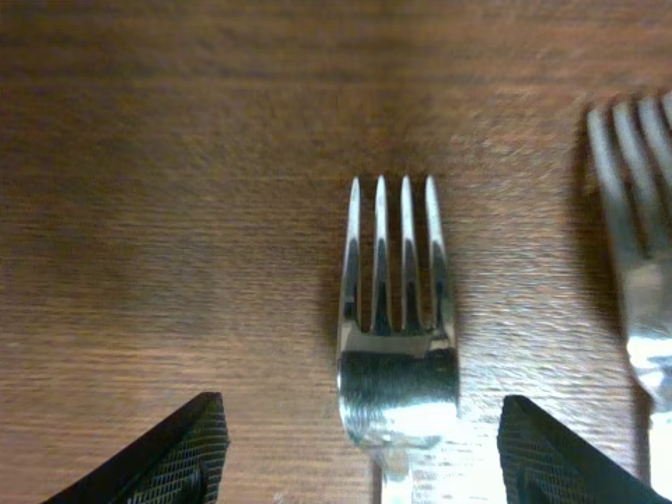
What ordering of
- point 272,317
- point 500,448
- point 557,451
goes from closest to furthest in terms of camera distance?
point 557,451 < point 500,448 < point 272,317

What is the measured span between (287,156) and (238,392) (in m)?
0.062

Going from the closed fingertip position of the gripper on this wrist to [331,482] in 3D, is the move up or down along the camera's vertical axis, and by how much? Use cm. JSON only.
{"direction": "down", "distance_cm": 2.8}

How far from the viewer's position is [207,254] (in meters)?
0.111

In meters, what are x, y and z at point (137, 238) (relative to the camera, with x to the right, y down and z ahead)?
(-0.047, -0.003, 0.111)

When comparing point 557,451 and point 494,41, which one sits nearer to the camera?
point 557,451

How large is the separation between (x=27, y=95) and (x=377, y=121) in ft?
0.261

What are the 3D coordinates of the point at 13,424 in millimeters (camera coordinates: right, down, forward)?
(-86, 46, 125)

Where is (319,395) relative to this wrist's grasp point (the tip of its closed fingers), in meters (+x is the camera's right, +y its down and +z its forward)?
(-0.008, 0.002, 0.023)

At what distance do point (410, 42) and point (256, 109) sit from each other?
3.7 centimetres

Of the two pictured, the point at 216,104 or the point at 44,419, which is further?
the point at 44,419

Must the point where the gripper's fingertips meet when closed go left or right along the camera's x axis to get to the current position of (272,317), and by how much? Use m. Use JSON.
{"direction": "left", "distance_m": 0.020}

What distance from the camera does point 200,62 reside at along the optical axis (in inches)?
3.99

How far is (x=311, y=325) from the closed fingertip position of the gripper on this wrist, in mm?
27

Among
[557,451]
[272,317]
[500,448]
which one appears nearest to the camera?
[557,451]

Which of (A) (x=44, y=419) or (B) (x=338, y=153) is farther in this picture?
(A) (x=44, y=419)

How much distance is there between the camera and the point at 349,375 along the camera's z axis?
9.7 centimetres

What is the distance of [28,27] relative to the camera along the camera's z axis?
10.2 cm

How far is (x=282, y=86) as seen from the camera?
10.1cm

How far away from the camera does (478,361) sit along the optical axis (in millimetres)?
113

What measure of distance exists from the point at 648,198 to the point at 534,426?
54mm

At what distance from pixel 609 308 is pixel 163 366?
0.113 metres

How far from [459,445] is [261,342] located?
0.193 feet

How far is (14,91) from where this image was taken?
0.105 meters

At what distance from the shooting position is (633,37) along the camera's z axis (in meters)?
0.094

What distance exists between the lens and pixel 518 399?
8.6cm

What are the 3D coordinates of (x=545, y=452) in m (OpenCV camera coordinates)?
(0.033, 0.032, 0.070)
